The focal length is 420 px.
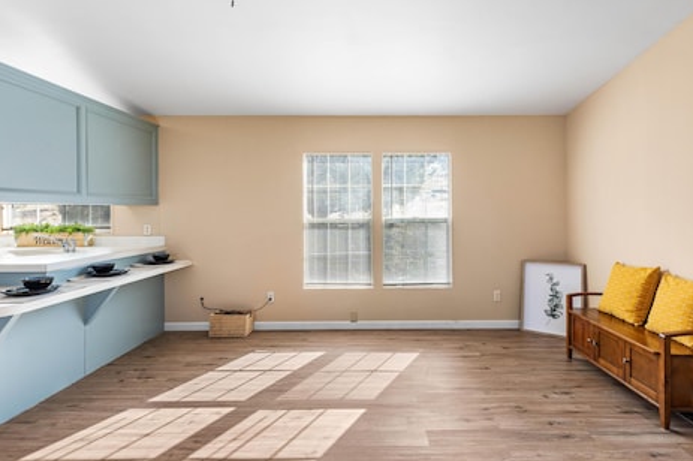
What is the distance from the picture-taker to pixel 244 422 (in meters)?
2.85

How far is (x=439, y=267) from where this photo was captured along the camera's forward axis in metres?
4.94

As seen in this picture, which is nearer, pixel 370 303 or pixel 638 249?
pixel 638 249

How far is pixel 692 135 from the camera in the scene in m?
2.80

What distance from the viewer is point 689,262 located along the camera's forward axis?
2880 millimetres

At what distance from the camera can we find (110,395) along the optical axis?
333 centimetres

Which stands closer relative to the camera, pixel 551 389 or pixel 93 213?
pixel 551 389

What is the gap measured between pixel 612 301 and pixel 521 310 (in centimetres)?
138

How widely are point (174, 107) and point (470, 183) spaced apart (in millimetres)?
3457

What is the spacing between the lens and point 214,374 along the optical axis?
3.70m

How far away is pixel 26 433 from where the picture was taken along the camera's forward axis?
9.22 feet

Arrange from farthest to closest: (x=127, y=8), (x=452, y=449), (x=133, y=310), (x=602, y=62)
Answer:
(x=133, y=310) > (x=602, y=62) > (x=127, y=8) > (x=452, y=449)

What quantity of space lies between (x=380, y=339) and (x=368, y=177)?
1.84 metres

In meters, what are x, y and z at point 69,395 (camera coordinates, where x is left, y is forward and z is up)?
(2.06, 3.34, -1.23)

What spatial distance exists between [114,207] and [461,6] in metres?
4.23

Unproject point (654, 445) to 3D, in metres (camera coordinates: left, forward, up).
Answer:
(-1.80, 2.41, -1.25)

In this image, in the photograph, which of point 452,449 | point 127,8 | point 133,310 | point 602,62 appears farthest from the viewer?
point 133,310

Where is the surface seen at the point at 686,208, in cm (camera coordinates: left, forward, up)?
(-248, 289, 16)

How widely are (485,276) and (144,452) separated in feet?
12.1

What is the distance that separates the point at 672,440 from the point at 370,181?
3500 mm

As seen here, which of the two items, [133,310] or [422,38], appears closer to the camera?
[422,38]

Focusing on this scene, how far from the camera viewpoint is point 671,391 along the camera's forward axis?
2.51m

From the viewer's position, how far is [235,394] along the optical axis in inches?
129
